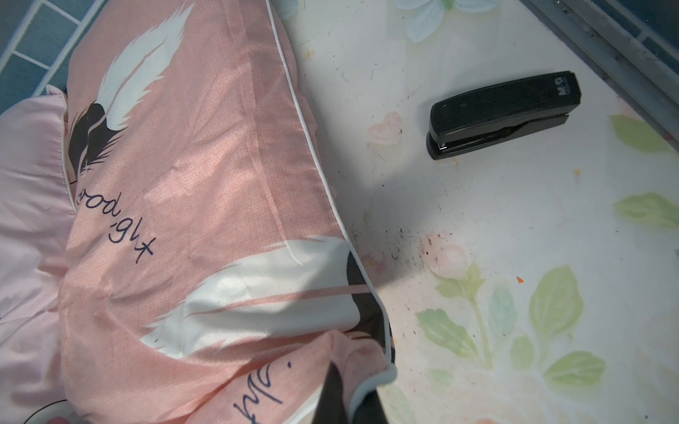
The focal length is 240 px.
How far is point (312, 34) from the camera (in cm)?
30.4
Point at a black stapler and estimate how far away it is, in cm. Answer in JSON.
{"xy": [503, 110], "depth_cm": 17.9}
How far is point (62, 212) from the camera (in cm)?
32.8
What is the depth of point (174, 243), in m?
0.213
